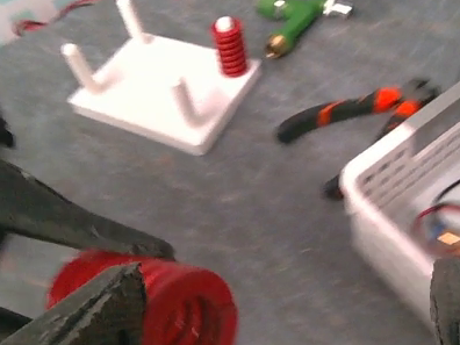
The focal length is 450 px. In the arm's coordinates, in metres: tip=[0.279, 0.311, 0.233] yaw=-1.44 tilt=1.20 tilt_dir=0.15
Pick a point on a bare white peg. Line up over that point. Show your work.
Bare white peg: at (126, 6)
Going straight down, the gripper lands: below the image
Error right in the image ≈ -0.163 m
Error up in the image ≈ 0.352 m
Image right, in the arm's axes = (cos(yaw), sin(yaw)) = (cos(-1.44), sin(-1.44)) = (0.130, -0.991)
Image up, in the arm's axes = (-sin(yaw), cos(yaw)) = (0.991, 0.130)
Move = error right * image right + error up * image up = -0.163 * (0.130, -0.991) + 0.352 * (0.991, 0.130) = (0.328, 0.207) m
New position = tip + move = (0.279, 0.311) + (0.328, 0.207) = (0.607, 0.518) m
Length of the move = sqrt(0.328^2 + 0.207^2) = 0.388 m
Already lined up (within 0.02 m)? 0.388 >= 0.02, so no
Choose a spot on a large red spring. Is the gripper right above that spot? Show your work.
Large red spring: at (225, 29)
Going straight down, the gripper lands: below the image
Error right in the image ≈ -0.056 m
Error up in the image ≈ 0.299 m
Image right, in the arm's axes = (cos(yaw), sin(yaw)) = (cos(-1.44), sin(-1.44)) = (0.130, -0.991)
Image up, in the arm's axes = (-sin(yaw), cos(yaw)) = (0.991, 0.130)
Move = error right * image right + error up * image up = -0.056 * (0.130, -0.991) + 0.299 * (0.991, 0.130) = (0.289, 0.094) m
New position = tip + move = (0.279, 0.311) + (0.289, 0.094) = (0.568, 0.405) m
Length of the move = sqrt(0.289^2 + 0.094^2) = 0.304 m
Lined up (within 0.02 m)? 0.304 >= 0.02, so no
